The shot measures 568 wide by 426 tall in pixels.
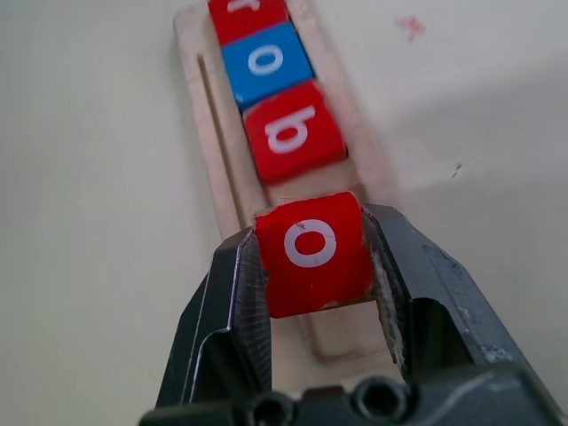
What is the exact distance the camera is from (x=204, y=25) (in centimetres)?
15.8

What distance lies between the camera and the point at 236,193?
0.13 m

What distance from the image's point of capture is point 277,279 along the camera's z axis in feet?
0.33

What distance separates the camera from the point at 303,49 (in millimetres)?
142

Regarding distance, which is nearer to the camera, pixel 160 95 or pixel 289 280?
pixel 289 280

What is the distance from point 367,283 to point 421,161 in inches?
2.17

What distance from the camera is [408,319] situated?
0.06 metres

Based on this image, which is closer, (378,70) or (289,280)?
(289,280)

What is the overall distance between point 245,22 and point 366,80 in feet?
0.18

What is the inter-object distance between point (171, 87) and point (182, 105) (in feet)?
0.04

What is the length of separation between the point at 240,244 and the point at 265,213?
0.02 m

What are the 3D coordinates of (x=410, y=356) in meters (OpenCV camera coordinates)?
(0.025, 0.027, 0.066)

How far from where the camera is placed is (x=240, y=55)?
14.0cm

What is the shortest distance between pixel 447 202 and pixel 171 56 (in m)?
0.14

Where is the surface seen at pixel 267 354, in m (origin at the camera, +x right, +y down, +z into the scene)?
(-0.003, 0.033, 0.080)

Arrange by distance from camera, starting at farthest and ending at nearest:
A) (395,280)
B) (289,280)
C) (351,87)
(351,87) > (289,280) > (395,280)

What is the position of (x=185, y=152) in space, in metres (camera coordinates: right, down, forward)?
(-0.040, -0.026, 0.149)

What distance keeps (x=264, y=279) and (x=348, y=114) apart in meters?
0.07

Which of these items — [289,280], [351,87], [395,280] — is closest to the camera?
[395,280]

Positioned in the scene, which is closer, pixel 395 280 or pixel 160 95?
pixel 395 280

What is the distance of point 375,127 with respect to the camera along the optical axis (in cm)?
13.5

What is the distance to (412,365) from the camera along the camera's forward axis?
0.07 meters

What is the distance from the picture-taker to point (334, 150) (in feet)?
0.40
